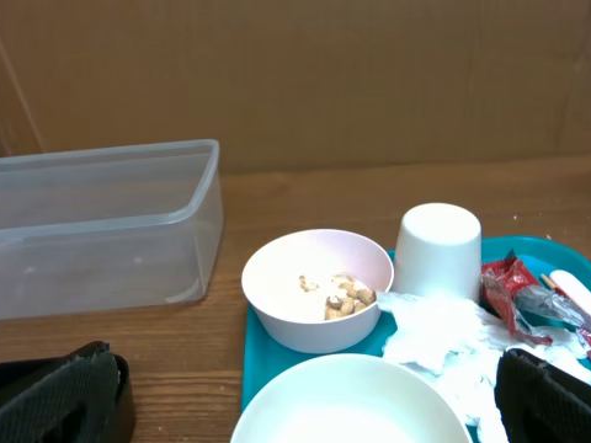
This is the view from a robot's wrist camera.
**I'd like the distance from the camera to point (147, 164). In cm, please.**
Depth: 46.6 cm.

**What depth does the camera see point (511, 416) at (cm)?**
8.8 cm or so.

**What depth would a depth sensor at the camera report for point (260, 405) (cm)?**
Roughly 22.0 cm.

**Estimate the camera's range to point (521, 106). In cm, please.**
Approximately 54.6 cm.

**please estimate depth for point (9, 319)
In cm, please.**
Its depth is about 37.7 cm.

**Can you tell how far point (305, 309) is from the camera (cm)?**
Looks like 33.4 cm.

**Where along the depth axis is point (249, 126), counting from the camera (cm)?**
It's about 57.3 cm away.

